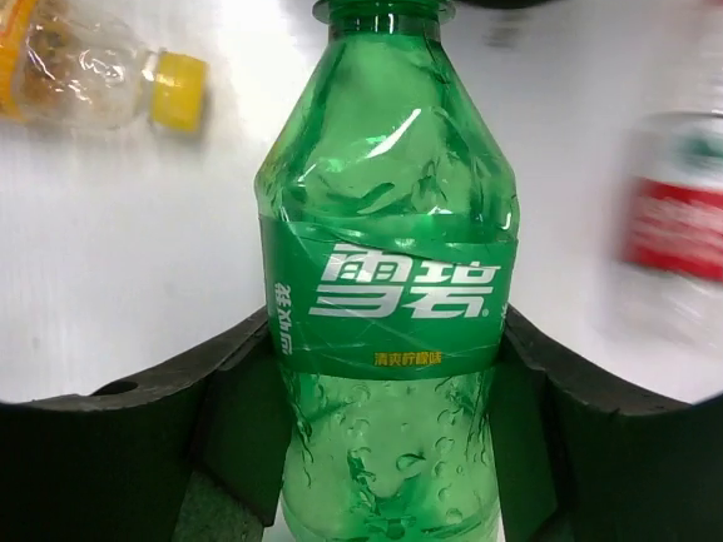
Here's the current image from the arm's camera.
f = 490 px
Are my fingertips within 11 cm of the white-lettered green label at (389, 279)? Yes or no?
Yes.

